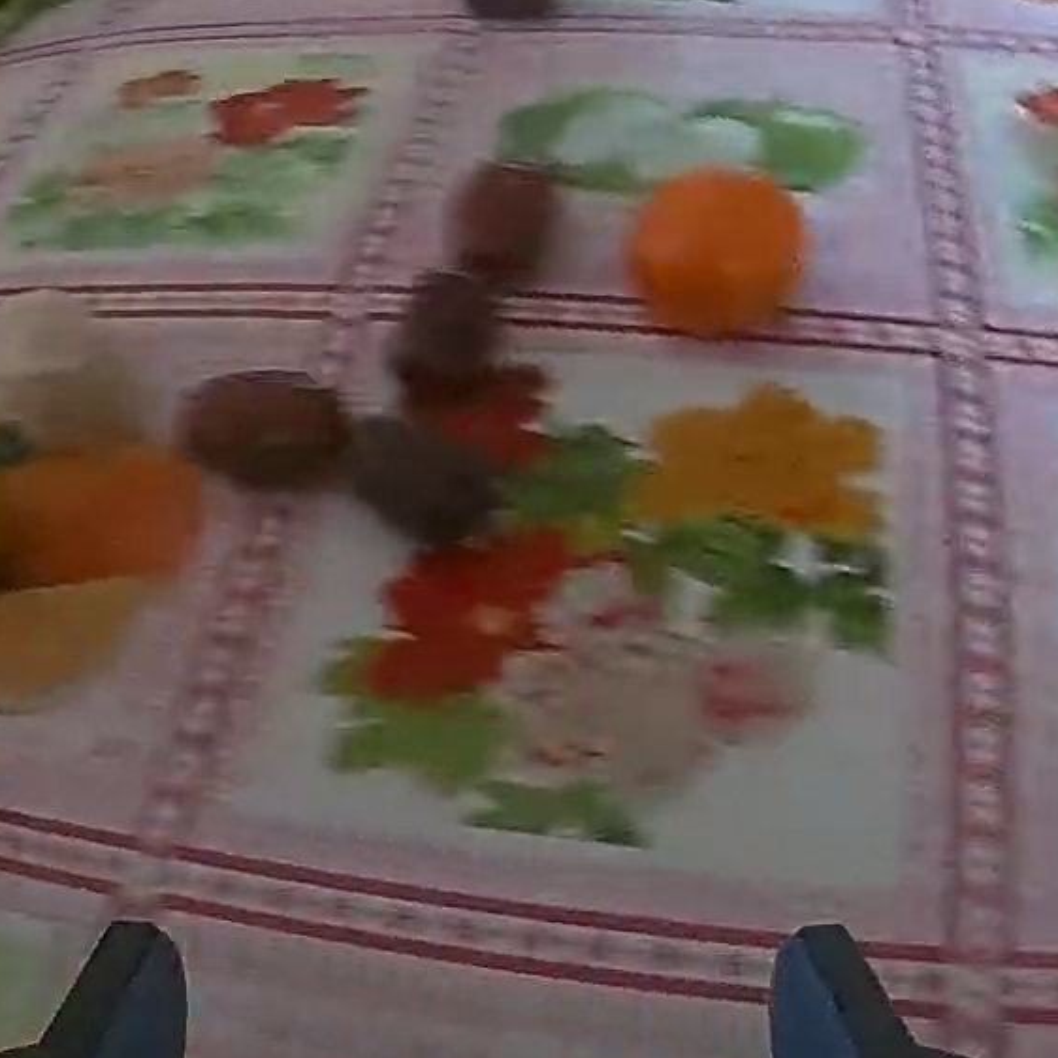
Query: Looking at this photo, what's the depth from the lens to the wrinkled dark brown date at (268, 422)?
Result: Around 194 mm.
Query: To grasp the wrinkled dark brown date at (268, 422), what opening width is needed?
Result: Around 20 mm, I'd say.
